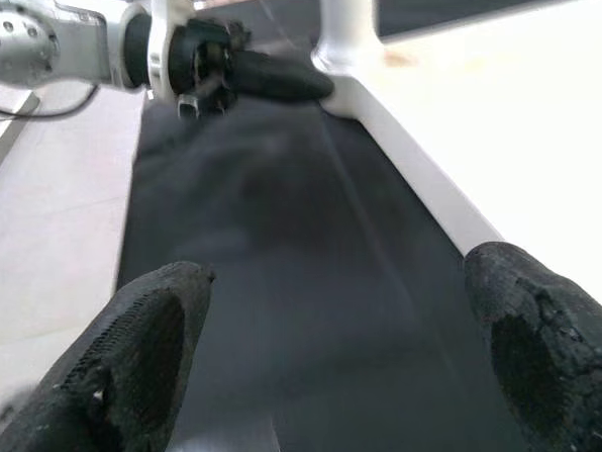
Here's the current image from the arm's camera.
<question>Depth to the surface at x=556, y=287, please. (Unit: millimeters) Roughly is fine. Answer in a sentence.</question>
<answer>In camera coordinates, the surface at x=556, y=287 has a depth of 71 mm.</answer>
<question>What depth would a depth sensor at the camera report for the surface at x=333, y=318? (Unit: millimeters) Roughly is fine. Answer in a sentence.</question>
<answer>The picture puts the surface at x=333, y=318 at a depth of 232 mm.</answer>
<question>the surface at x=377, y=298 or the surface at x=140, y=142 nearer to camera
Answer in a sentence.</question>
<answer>The surface at x=377, y=298 and the surface at x=140, y=142 differ in depth, and the closer of them is the surface at x=377, y=298.</answer>
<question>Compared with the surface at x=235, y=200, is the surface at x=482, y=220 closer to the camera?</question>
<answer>Yes.</answer>
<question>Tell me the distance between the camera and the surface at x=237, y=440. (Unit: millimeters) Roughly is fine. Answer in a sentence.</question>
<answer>The distance between the camera and the surface at x=237, y=440 comes out to 196 mm.</answer>
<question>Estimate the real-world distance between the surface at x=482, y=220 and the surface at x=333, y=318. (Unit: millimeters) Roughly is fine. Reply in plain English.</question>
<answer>Straight-line distance, the surface at x=482, y=220 to the surface at x=333, y=318: 98 mm.</answer>
